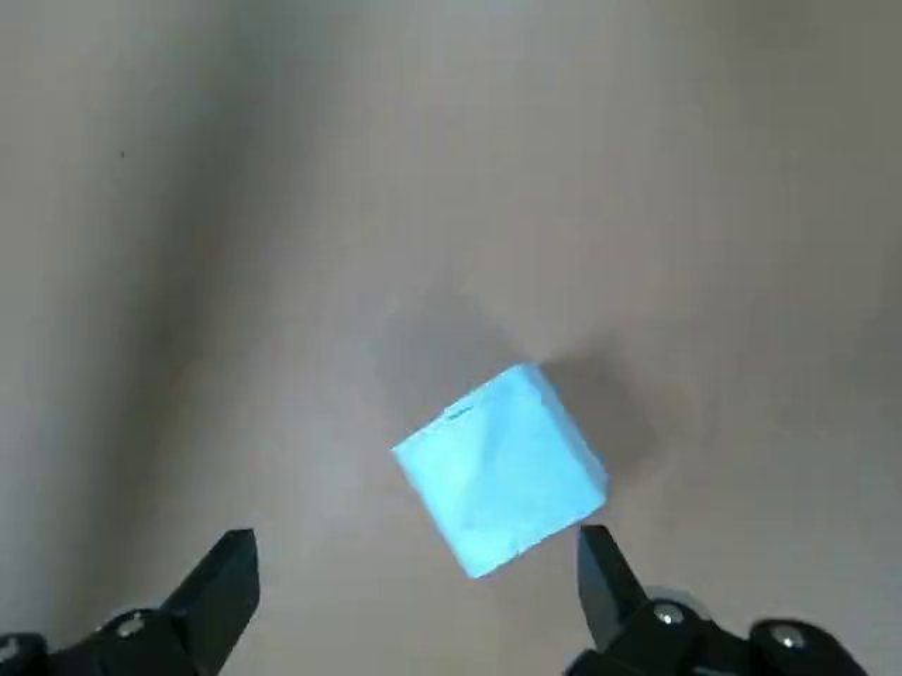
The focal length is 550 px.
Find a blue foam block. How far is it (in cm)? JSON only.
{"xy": [503, 468], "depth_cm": 20.5}
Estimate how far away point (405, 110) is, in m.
0.28
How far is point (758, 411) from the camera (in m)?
0.24
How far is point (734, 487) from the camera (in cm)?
23.8
